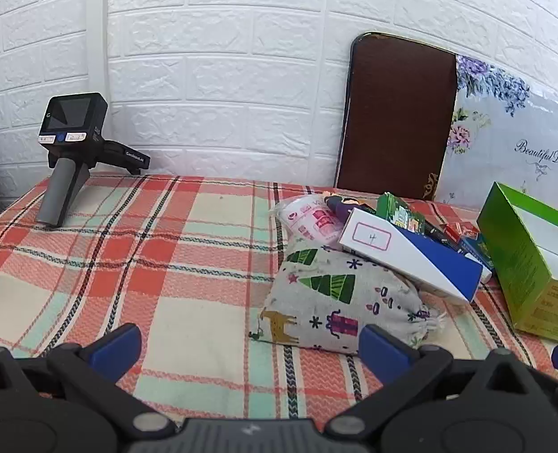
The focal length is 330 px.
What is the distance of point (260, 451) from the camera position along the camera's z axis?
0.050 meters

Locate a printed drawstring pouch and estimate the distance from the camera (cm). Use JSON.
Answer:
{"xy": [329, 305], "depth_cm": 23.7}

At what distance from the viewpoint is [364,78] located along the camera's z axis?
1.459ft

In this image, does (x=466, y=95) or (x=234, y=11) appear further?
(x=466, y=95)

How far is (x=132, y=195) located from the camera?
1.400ft

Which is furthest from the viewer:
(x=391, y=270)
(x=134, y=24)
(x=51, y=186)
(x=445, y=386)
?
(x=134, y=24)

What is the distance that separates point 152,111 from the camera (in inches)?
18.56

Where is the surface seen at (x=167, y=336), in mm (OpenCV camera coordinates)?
(-86, 85, 239)

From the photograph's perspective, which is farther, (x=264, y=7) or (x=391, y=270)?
(x=264, y=7)

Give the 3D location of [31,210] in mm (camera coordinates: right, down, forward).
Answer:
(-337, -28, 367)

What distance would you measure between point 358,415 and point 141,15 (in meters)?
0.529

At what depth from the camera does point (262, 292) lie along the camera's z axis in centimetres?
29.8

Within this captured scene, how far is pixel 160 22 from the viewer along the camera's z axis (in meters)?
0.401

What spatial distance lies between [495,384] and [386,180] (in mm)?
473

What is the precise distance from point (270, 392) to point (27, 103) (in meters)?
0.591

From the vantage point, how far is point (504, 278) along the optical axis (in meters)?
0.317

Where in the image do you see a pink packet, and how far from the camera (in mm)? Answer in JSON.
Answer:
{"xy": [311, 220], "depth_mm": 360}

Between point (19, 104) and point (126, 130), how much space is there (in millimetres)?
230

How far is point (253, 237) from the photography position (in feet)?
1.220

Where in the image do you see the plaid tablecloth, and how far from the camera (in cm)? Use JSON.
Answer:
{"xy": [186, 282], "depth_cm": 29.4}
